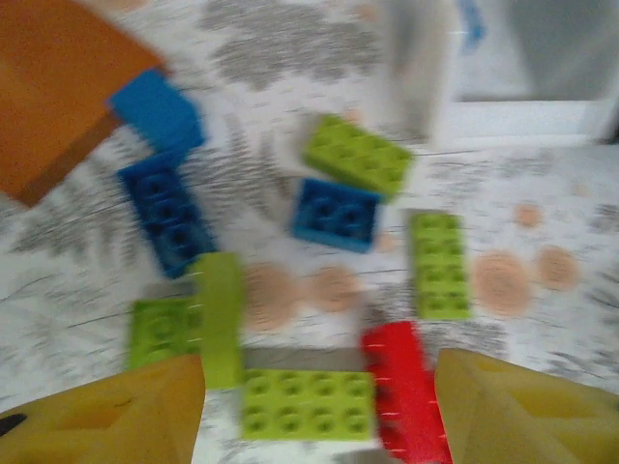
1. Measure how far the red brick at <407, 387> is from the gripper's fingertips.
4.0 inches
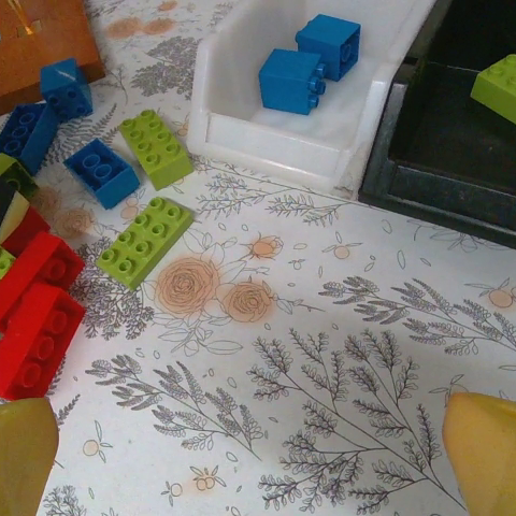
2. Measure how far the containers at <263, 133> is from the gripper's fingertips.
7.9 inches
